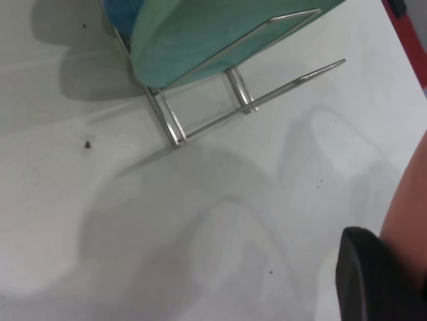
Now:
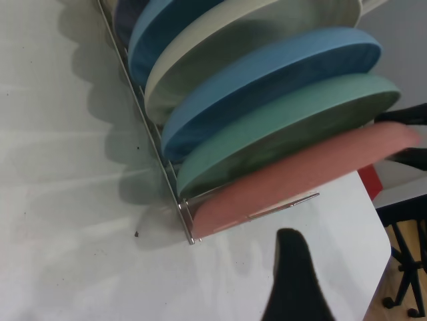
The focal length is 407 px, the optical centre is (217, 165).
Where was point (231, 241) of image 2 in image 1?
[232, 145]
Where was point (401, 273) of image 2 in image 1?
out of view
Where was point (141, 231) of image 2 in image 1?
[95, 140]
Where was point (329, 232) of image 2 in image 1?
[367, 127]
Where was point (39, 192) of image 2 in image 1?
out of view
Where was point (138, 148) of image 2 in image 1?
[85, 25]
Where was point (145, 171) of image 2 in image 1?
[98, 58]
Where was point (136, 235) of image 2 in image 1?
[87, 146]
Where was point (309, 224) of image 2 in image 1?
[339, 118]
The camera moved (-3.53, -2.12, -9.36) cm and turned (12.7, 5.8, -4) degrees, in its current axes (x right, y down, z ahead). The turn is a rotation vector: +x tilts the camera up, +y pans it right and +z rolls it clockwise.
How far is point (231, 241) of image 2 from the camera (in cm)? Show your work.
Match in image 1: (232, 145)
Lens distortion: small
Without the rotation = (232, 145) rotated by (-12.7, -5.8, 4) degrees = (189, 236)
Disparity in x = 189 - 231 = -42 px
Pixels from centre = 189 - 217 = -28 px
Depth = (focal length × move right - pixels from centre × move ahead) / disparity = (407 × (-3.53) - (-28) × (-9.36)) / (-42) = (-1436.71 - 262.08) / (-42) = -1698.79 / (-42) = 40.4 cm
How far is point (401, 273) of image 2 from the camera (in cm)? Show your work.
Match in image 1: out of view, so can't triangulate
Depth by eye ≈ 259.1 cm
